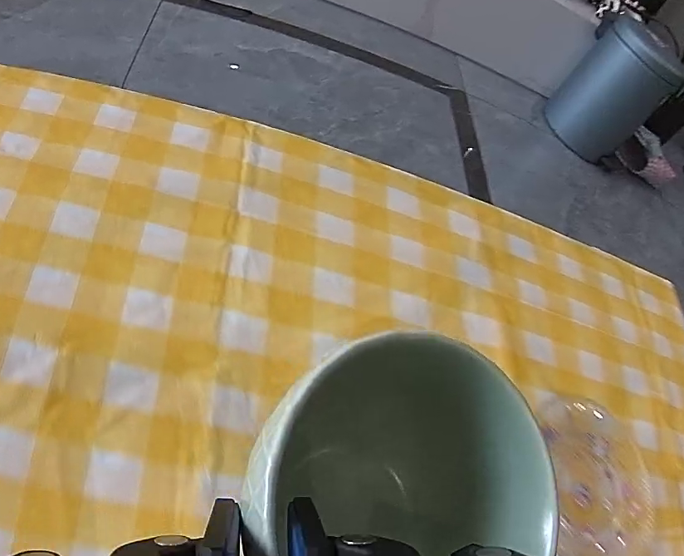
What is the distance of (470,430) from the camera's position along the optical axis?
175mm

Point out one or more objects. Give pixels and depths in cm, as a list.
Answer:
- yellow-and-white checked tablecloth (18,310): 33.1 cm

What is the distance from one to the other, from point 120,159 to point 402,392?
1.092 ft

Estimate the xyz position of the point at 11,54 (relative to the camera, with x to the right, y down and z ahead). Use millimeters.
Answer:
(-603, -446, 999)

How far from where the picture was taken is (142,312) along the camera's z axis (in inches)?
14.41

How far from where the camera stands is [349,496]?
6.74 inches

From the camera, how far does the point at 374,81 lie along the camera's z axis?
1.390 metres

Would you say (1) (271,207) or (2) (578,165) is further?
(2) (578,165)

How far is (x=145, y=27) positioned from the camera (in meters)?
1.187

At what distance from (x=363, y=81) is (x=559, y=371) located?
40.17 inches

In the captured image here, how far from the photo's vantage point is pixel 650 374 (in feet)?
1.830

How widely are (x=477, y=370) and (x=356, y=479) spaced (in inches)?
1.87

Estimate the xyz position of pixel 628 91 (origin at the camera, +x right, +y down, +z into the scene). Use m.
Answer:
(0.757, -0.505, 1.459)

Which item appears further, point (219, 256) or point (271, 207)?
point (271, 207)

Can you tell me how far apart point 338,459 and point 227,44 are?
4.052 feet

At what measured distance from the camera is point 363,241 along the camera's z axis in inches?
18.93

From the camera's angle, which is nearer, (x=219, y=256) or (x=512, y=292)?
(x=219, y=256)

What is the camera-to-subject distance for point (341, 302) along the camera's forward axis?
437 millimetres
